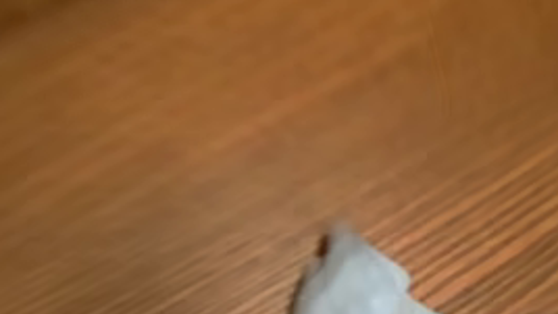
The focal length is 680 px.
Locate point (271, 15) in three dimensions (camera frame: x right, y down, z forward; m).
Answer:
(-0.003, -0.052, 0.256)

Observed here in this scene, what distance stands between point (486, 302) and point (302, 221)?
0.222 feet

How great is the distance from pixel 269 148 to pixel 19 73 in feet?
0.299

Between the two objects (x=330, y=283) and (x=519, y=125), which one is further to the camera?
(x=519, y=125)

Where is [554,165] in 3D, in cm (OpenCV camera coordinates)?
(10.0, 0.3, 24.3)

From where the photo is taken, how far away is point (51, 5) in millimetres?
250

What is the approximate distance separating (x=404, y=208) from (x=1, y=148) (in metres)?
0.139

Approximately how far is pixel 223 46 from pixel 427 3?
8.0cm

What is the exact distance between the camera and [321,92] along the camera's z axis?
24.6 cm

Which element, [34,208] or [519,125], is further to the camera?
[519,125]

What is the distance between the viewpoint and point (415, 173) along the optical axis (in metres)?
0.238

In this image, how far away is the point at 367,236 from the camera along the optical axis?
0.750 ft

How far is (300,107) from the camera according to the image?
0.799 feet

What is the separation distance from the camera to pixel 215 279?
22.0 cm

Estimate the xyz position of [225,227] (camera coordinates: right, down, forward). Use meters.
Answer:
(-0.018, 0.024, 0.226)

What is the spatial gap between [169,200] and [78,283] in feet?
0.131

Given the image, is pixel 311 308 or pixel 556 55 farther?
pixel 556 55

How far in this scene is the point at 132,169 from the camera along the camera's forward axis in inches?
9.11

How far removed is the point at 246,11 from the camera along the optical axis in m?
0.256

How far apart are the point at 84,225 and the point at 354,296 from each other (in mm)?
92

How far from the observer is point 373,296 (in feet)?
0.726
